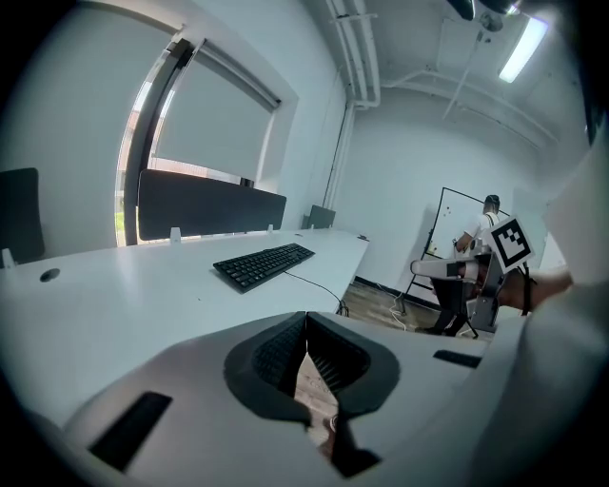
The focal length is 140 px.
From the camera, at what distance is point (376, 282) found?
2102 millimetres

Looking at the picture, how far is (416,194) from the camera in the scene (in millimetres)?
1674

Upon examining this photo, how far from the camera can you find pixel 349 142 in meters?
1.838

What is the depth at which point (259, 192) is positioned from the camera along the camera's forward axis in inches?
28.10

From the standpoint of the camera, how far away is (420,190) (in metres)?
1.643

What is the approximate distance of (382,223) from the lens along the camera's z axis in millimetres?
1930

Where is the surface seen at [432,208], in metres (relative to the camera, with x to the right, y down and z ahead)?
(1.804, -0.486, 1.619)

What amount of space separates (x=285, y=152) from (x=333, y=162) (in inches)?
43.48

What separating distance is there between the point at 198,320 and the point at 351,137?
255.0 cm

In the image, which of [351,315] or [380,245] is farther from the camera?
[380,245]

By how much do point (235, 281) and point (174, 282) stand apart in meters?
0.143

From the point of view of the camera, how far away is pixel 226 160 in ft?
2.408

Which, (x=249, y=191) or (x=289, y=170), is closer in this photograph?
(x=249, y=191)

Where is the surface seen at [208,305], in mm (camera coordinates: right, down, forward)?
(-184, 120, 231)

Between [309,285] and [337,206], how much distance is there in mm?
1899

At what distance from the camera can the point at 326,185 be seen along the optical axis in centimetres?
180.1

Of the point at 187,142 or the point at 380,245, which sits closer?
the point at 187,142

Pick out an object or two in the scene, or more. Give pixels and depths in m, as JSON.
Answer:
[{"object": "keyboard", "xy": [264, 264], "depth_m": 0.417}]
